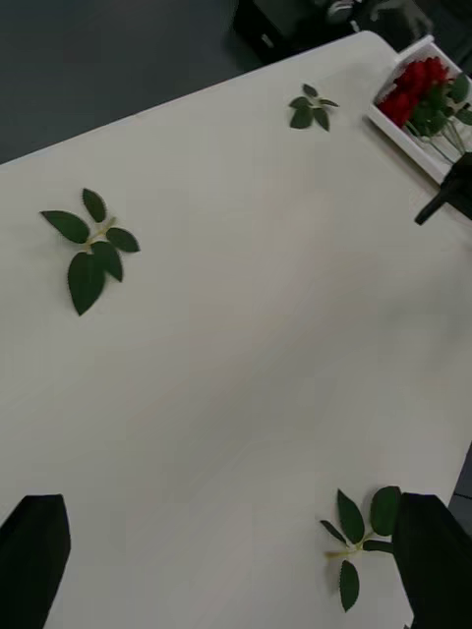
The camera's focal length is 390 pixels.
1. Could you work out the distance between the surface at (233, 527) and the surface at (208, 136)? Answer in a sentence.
The segment joining the surface at (233, 527) and the surface at (208, 136) has a length of 57.7 cm.
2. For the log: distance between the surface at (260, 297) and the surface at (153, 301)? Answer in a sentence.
The straight-line distance between the surface at (260, 297) and the surface at (153, 301) is 15.1 cm.
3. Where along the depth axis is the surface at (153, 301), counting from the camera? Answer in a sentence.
The camera depth at the surface at (153, 301) is 47.8 cm.
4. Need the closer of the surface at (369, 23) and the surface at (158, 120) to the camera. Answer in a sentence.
Between the surface at (369, 23) and the surface at (158, 120), the one closer to the camera is the surface at (158, 120).
